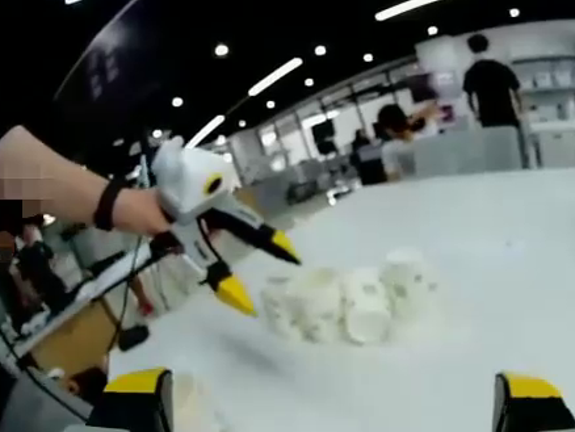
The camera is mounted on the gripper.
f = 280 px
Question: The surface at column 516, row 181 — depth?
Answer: 63.1 cm.

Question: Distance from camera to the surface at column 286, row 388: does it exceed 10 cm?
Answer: Yes.

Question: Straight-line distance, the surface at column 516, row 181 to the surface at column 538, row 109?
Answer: 416.3 cm.

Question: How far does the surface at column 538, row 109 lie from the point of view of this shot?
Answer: 278.7 cm.

